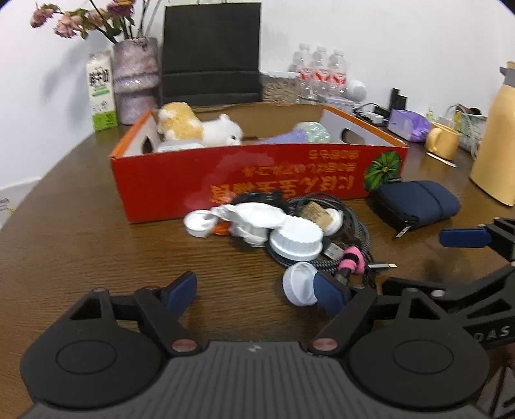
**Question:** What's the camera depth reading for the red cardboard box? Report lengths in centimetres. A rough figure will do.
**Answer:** The depth is 22 cm.

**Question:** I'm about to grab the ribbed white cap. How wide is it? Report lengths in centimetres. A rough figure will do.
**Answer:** roughly 4 cm

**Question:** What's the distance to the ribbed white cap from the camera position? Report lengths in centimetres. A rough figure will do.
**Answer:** Depth: 17 cm.

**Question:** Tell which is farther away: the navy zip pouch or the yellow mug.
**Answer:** The yellow mug is the farther one.

